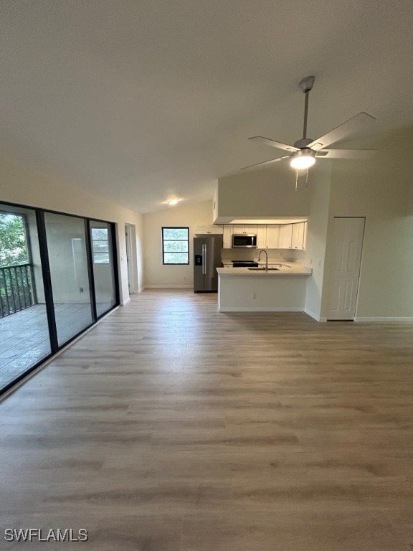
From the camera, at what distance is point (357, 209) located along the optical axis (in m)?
4.11

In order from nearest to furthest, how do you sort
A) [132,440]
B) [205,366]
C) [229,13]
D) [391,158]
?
1. [229,13]
2. [132,440]
3. [205,366]
4. [391,158]

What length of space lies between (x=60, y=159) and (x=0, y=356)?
2.46m

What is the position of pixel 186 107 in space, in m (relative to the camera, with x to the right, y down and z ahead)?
(-0.17, -1.45, 1.97)

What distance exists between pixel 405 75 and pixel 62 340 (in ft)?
16.5

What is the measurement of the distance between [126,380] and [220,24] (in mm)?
3021

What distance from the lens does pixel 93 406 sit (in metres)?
2.15

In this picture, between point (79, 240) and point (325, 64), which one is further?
point (79, 240)

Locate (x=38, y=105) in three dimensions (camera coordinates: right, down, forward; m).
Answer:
(-1.18, -1.19, 1.59)

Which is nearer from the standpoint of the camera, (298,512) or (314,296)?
(298,512)

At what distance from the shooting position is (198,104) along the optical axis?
195 cm

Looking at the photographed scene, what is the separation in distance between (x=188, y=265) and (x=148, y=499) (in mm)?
6388

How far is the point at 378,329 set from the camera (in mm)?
4031

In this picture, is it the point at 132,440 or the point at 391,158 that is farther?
the point at 391,158

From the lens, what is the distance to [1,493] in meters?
1.40

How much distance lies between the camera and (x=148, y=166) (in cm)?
321

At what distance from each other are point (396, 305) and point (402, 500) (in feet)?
13.0

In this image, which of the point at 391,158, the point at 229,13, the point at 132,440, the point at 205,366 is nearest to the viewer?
the point at 229,13

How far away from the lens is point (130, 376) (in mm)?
2617

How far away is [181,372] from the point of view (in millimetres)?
2689

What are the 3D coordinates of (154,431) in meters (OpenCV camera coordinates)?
(-0.43, 1.28, 1.87)

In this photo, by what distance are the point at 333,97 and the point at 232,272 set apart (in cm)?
326

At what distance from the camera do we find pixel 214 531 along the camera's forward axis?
122cm
